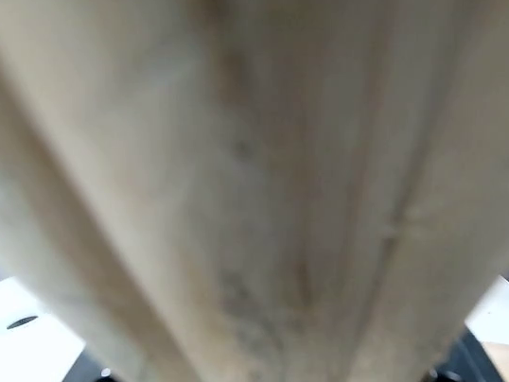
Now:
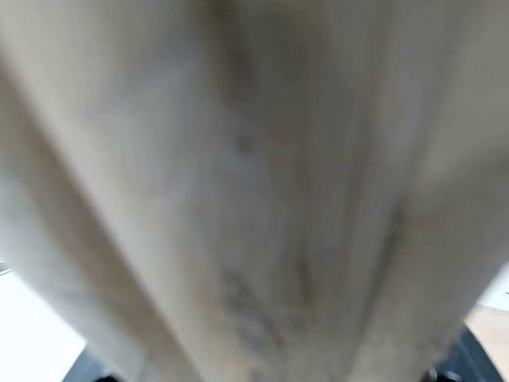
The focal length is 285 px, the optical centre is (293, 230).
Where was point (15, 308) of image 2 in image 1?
[33, 358]
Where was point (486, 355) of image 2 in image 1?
on the gripper
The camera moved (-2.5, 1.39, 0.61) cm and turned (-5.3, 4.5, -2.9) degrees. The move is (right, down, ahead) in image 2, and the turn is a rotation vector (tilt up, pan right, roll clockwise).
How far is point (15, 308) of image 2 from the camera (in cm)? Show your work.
In image 1: (33, 358)
Lens distortion: small
Without the rotation = (33, 358) rotated by (5.3, -4.5, 2.9) degrees = (-7, 322)
Disparity in x = -7 - 15 = -22 px
Pixels from centre = -7 - 293 = -300 px
Depth = (focal length * move right - pixels from centre * move ahead) / disparity = (285 * (-2.5) - (-300) * 0.61) / (-22) = (-712.5 - (-183)) / (-22) = -529.5 / (-22) = 24.1 cm
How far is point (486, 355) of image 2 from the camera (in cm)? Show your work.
In image 1: it moves with the camera, so can't triangulate
Depth by eye ≈ 5.4 cm
